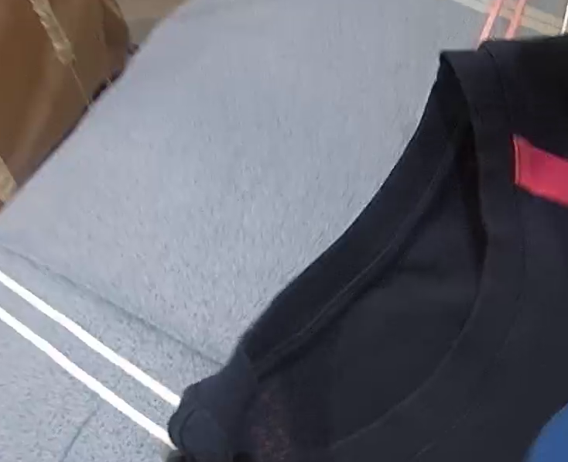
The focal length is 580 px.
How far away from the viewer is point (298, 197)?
0.244 metres

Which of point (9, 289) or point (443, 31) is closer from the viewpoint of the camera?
point (9, 289)

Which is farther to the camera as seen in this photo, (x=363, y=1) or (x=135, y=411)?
(x=363, y=1)

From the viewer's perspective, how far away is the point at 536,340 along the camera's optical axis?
0.192 m

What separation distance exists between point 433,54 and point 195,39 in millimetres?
139

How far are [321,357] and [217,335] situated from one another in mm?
40

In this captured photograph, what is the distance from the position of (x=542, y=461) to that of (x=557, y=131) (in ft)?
0.455

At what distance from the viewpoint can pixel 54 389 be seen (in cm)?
20.0

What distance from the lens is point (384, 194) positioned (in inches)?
9.03

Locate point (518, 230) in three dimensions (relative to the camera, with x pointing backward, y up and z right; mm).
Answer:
(-217, 3, 94)

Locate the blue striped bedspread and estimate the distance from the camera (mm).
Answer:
(200,154), 268 mm

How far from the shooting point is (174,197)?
25.3 cm

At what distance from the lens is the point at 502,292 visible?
20.4cm

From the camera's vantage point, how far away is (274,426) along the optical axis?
0.592ft

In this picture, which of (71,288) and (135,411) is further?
(71,288)

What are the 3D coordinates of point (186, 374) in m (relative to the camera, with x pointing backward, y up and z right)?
(-0.200, -0.052, -0.035)

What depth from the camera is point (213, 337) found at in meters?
0.209

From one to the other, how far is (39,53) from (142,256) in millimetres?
823
